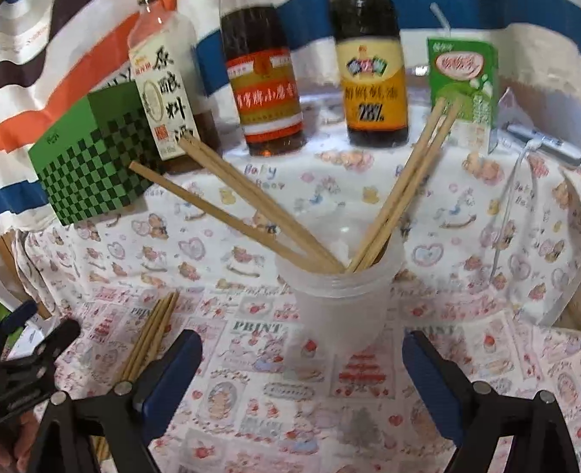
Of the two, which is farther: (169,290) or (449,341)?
(169,290)

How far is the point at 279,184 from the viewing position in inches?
9.06

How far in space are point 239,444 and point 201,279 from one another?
20.9cm

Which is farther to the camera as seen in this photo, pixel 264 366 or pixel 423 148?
pixel 264 366

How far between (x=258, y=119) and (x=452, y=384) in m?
0.238

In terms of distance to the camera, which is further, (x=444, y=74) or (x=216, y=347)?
(x=216, y=347)

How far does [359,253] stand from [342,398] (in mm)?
119

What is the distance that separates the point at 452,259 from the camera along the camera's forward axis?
0.244 m

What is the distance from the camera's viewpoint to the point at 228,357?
9.12 inches

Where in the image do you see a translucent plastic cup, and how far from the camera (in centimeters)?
(341, 305), 16.9 centimeters

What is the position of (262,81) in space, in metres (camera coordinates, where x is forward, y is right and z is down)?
(0.202, -0.026, -0.137)

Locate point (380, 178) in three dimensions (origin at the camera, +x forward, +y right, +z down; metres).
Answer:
(0.208, 0.075, -0.049)

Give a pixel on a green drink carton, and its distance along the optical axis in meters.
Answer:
(464, 79), 0.163 meters

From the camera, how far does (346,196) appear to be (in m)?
0.227

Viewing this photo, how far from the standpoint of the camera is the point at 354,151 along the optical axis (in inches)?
8.35

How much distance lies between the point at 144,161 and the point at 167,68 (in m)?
0.108

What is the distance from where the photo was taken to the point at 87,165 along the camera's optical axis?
213 mm

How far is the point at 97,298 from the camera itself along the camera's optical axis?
0.355 meters

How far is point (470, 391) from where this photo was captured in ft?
0.186
